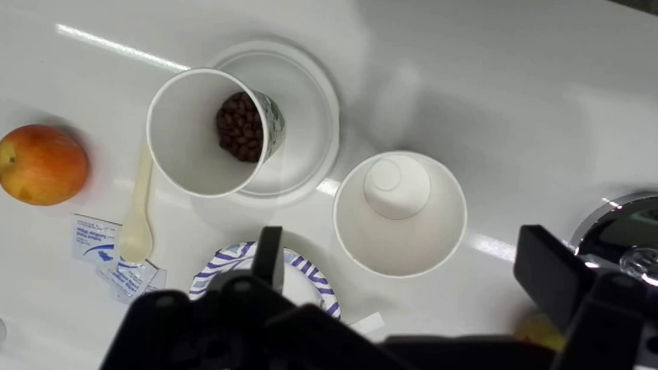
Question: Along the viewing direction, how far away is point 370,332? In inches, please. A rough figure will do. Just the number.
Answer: 17

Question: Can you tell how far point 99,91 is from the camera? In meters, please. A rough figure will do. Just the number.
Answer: 0.42

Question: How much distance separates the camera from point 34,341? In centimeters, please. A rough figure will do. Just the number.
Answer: 49

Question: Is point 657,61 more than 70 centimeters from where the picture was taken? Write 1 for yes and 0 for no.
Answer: 0

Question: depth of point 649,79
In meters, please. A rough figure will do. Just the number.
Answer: 0.35

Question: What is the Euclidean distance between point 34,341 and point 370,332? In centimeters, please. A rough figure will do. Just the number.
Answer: 39

